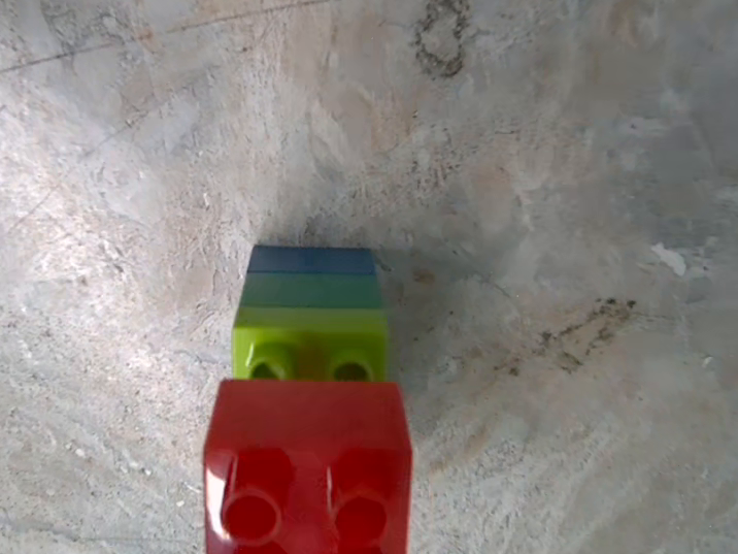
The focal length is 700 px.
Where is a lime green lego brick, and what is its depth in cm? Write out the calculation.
Location: (293, 341)
Edge pixels: (232, 341), (386, 345)
Size in pixels = √((386 − 232)² + (345 − 341)²) = 154 px
True size ≈ 3.3 cm
Depth = focal length × true size / size in pixels = 700 × 3.3 / 154 = 15.0 cm
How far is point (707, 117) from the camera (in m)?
0.176
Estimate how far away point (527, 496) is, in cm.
20.9
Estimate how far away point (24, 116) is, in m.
0.171
